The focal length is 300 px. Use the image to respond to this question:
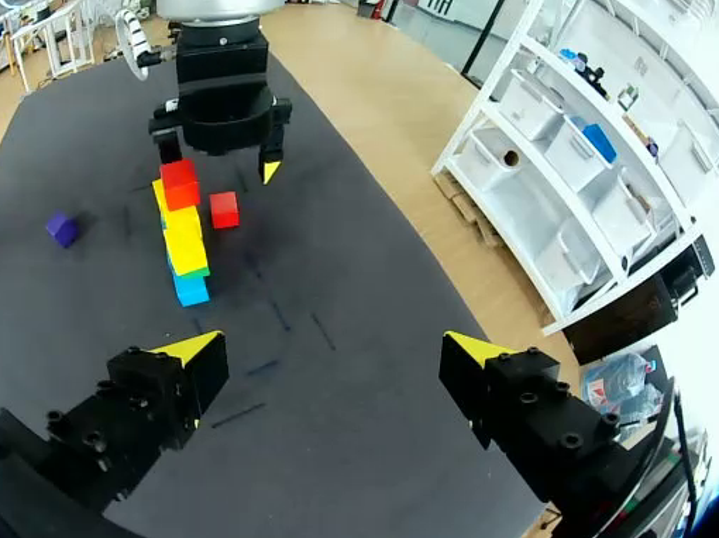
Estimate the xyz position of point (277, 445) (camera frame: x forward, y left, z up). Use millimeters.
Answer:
(239, 74, -170)

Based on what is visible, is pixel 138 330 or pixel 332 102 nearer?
pixel 138 330

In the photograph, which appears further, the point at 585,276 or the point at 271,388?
the point at 585,276

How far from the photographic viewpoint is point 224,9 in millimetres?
109

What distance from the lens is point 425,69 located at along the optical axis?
2341 millimetres

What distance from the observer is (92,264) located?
0.795 ft

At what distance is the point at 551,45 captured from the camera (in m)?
0.99

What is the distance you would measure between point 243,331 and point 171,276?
10.1cm

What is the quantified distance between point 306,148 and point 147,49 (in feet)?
0.99

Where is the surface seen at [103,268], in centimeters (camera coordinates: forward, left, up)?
(24.7, 28.9, -1.0)

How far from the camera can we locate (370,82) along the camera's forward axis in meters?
1.92

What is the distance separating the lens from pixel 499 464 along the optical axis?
284 mm

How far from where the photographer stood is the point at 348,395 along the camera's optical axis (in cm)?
28.4

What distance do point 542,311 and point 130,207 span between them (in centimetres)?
171.9

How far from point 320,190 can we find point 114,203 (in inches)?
11.28

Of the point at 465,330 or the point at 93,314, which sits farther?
the point at 465,330

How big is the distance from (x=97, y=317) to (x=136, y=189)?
17.9cm

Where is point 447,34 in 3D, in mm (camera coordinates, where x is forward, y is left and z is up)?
(2424, -1028, 2537)

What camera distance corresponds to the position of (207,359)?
0.09 meters

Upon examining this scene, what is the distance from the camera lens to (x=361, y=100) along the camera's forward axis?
1.76 meters

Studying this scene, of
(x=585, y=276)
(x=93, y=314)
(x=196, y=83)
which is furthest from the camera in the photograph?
(x=585, y=276)

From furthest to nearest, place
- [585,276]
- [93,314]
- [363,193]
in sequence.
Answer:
[585,276] > [363,193] > [93,314]

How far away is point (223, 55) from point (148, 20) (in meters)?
3.60
